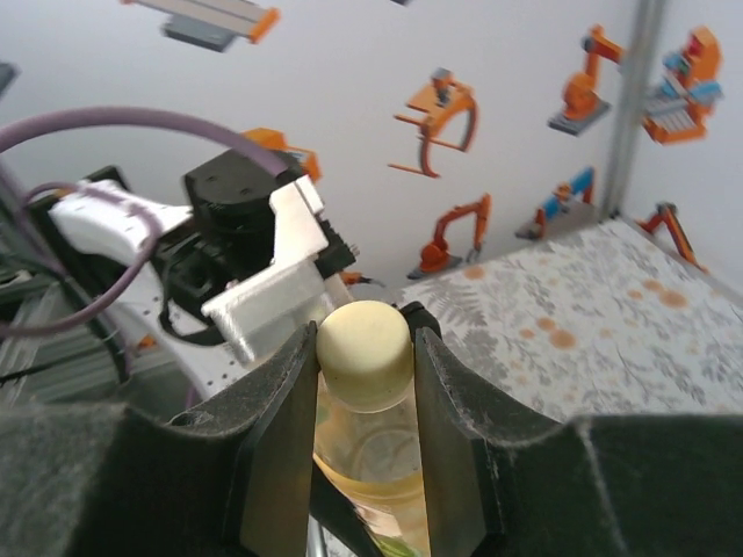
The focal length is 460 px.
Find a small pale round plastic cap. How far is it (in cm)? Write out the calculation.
Location: (365, 347)
Endpoints: (353, 302), (378, 409)
Span in pixels = √((378 − 353)² + (409 − 302)²) = 110 px
Physical span ≈ 3.5 cm
Distance = focal length × physical span ÷ span in pixels = 460 × 3.5 ÷ 110 = 14.6 cm
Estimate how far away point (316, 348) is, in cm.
13.3
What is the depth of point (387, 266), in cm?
93.0
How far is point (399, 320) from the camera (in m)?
0.145
